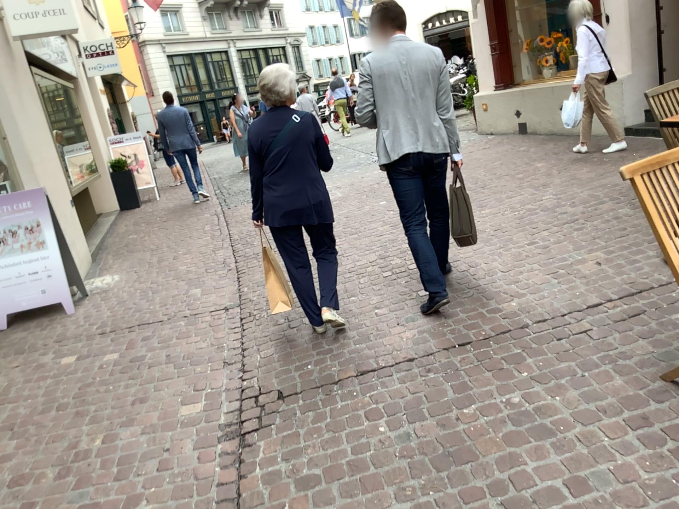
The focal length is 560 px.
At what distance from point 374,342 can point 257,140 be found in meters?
1.33

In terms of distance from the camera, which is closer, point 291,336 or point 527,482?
point 527,482

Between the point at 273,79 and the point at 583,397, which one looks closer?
the point at 583,397

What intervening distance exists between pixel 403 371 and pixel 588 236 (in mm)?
1911

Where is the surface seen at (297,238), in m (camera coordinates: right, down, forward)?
(-0.22, -0.10, 3.37)

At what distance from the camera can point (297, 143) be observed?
10.1ft

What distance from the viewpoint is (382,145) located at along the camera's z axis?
328 centimetres

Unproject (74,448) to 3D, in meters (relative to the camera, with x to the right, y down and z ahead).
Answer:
(-1.29, 0.96, 2.79)

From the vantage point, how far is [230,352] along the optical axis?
141 inches

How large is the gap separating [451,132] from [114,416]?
249cm

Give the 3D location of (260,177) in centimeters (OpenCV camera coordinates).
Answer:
(-42, -44, 322)

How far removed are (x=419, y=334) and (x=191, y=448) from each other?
135 cm

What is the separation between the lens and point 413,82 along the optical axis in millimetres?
3164

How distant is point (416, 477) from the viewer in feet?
6.91

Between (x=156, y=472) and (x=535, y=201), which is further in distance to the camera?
(x=535, y=201)

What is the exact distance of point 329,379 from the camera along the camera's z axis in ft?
9.68

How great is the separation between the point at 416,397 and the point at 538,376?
1.81 ft

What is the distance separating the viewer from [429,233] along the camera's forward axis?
3.37m

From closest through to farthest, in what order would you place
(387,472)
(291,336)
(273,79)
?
(387,472) → (273,79) → (291,336)

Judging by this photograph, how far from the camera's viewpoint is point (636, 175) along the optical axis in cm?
213

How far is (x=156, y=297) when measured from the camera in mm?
4887

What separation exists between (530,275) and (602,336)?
34.2 inches

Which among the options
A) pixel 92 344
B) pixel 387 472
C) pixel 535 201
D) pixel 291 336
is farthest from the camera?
pixel 535 201
